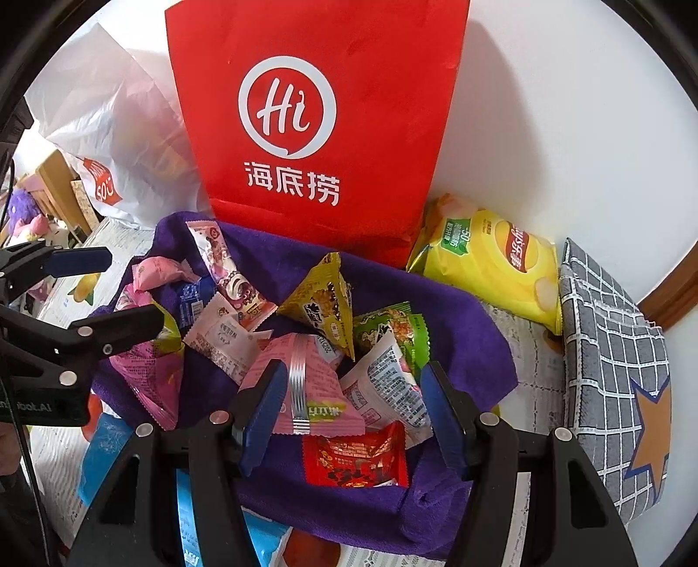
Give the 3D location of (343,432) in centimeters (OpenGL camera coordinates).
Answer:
(-0.6, -7.4, -13.3)

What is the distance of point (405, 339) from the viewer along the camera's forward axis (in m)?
0.17

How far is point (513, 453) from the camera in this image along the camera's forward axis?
56mm

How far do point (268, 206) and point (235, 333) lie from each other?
4.83 inches

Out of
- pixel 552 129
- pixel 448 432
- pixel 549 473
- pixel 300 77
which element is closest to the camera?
pixel 549 473

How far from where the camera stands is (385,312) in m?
0.19

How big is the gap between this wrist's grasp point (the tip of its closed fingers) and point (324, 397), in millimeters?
28

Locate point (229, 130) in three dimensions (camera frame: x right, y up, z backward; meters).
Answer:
(-0.104, 0.138, -0.175)

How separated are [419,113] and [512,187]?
184 millimetres

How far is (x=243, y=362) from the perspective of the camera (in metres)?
0.19

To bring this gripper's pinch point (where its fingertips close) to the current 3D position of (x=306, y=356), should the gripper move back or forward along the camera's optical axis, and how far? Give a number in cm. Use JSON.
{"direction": "forward", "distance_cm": 2.8}

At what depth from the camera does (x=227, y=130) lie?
0.17 meters

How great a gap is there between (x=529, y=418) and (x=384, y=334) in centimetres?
16.1

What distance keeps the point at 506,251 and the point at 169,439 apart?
291 mm

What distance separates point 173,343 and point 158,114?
0.25 meters

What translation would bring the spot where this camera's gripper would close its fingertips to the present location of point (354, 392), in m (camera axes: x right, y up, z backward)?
(-0.001, -0.027, -0.042)

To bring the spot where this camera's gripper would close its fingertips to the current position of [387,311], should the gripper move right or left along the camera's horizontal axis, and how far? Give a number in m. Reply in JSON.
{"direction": "right", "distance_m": 0.022}

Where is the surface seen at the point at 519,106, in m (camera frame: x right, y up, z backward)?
(0.157, 0.182, -0.171)

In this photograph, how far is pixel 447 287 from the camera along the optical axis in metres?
0.22

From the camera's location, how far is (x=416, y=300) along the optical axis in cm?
22.5

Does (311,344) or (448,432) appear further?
(311,344)

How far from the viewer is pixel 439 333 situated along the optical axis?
0.709 ft

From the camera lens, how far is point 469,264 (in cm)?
23.1

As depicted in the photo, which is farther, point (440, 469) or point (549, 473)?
point (440, 469)

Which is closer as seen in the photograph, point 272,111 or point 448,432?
point 448,432

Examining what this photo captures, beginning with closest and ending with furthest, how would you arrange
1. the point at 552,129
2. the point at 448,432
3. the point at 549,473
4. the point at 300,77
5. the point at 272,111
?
the point at 549,473
the point at 448,432
the point at 300,77
the point at 272,111
the point at 552,129

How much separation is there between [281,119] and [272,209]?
0.311 feet
